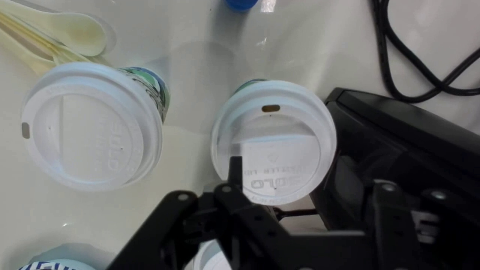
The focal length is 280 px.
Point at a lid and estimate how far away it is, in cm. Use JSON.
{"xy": [274, 126], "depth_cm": 18.0}
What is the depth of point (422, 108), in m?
0.311
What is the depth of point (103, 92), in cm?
16.5
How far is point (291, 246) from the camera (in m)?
0.080
